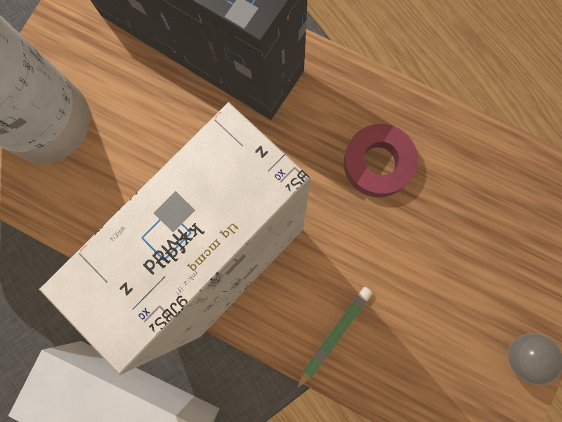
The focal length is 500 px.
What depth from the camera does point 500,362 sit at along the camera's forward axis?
450 mm

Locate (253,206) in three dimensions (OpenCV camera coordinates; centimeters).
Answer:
(-1.4, -0.2, 25.8)

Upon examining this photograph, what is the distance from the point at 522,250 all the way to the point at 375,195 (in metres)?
0.145

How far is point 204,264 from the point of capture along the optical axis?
0.254 metres

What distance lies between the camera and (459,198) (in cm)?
47.5

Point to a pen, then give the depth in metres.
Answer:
(335, 335), 0.448 metres

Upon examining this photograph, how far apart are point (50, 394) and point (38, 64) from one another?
0.259 metres

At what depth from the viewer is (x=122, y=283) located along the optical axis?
0.253m

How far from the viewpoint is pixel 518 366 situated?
42.0 cm

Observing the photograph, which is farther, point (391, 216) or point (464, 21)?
point (464, 21)

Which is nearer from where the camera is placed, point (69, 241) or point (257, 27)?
point (257, 27)

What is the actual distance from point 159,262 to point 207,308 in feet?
0.290

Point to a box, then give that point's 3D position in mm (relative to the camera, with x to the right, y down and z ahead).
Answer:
(183,244), at (-50, 17, 256)

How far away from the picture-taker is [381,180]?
1.510 feet

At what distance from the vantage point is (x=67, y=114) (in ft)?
1.479

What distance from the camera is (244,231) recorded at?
256 millimetres

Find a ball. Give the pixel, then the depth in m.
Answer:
(535, 359), 0.411 m

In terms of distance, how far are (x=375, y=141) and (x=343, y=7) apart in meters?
0.921

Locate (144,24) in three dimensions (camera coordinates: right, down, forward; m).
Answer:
(-0.123, -0.169, 0.453)

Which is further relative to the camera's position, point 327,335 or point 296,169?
point 327,335
